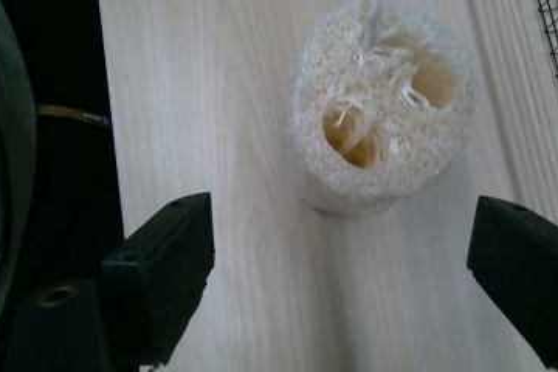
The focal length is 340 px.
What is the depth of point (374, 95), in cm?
10.2
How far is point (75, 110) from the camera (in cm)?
29.1
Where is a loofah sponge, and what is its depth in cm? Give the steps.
Position in the image: (382, 103)
Edges: (290, 95), (468, 127)
Size in the image = √((468 - 290)² + (127 - 95)²) = 181 px
Physical size ≈ 5.6 cm
Distance from the camera = focal length × physical size / size in the image = 340 × 5.6 / 181 = 10.5 cm
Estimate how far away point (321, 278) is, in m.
0.173
